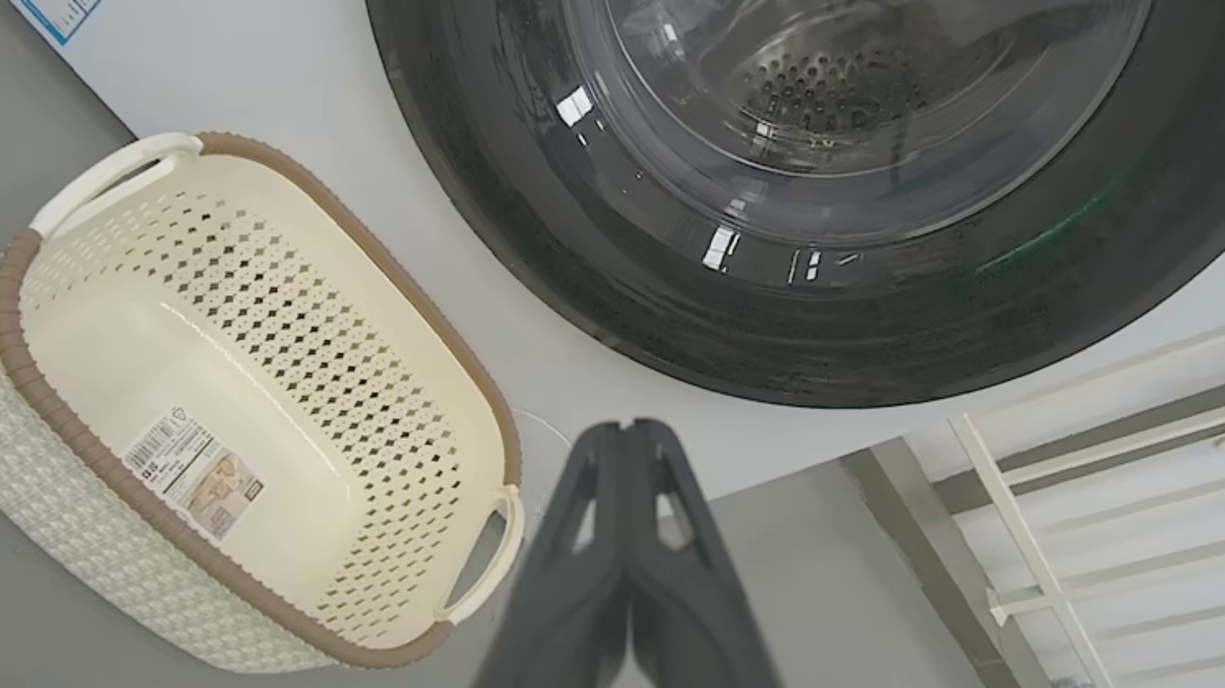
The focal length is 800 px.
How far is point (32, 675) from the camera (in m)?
0.369
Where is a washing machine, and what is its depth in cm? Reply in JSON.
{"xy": [859, 66], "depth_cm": 42.2}
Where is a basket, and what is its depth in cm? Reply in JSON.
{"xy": [232, 427], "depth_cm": 50.3}
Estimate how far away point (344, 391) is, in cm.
54.5
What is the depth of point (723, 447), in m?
0.561
